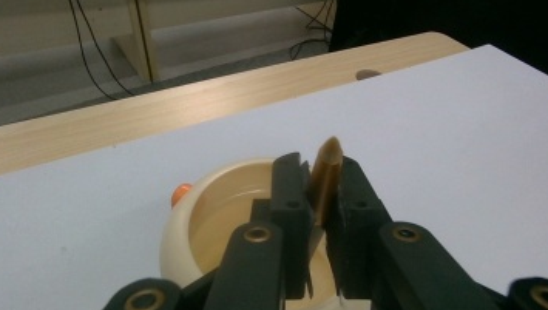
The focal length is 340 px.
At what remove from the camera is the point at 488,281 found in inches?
9.74

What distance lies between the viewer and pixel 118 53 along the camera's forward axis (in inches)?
59.66

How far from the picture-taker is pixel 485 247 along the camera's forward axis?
0.882 ft

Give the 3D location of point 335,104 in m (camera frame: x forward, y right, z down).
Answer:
(0.393, 0.072, -0.060)

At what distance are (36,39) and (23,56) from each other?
0.307 metres

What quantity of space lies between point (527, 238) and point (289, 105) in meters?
0.257

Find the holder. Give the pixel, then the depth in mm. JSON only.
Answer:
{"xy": [186, 230], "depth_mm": 144}

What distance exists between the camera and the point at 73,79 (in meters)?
1.394

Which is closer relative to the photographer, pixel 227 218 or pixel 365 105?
pixel 227 218

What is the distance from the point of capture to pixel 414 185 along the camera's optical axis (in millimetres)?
311

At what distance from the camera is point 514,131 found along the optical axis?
0.389 meters

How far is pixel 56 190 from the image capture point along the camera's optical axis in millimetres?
268

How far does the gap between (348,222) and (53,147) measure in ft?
1.128

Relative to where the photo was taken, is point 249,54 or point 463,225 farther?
point 249,54

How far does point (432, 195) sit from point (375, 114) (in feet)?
0.390

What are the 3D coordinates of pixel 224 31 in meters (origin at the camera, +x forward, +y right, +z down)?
(1.762, -0.258, -0.645)

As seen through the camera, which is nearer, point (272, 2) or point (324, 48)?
point (272, 2)

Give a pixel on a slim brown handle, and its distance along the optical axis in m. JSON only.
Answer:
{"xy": [326, 178], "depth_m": 0.087}

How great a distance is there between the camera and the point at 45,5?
3.601ft
